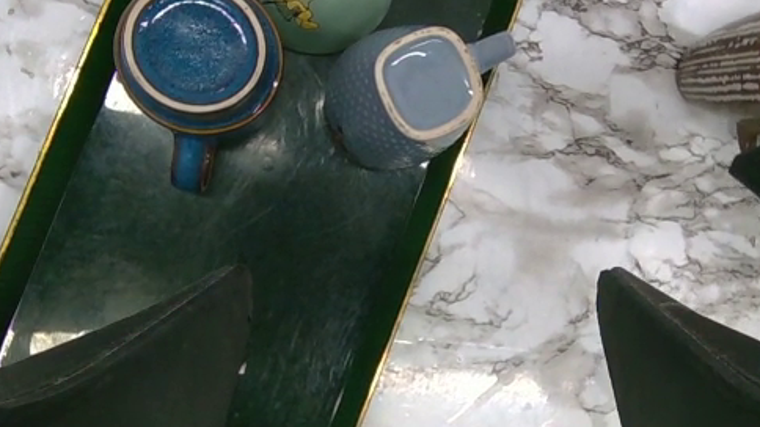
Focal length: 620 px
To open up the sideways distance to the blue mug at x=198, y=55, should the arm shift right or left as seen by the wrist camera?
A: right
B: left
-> A: right
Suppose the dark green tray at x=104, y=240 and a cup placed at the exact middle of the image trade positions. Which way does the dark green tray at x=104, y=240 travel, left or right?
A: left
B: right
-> B: right
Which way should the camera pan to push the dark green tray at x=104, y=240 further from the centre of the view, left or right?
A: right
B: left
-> A: right
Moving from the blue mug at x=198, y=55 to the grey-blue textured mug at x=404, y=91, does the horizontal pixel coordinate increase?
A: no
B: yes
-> B: yes
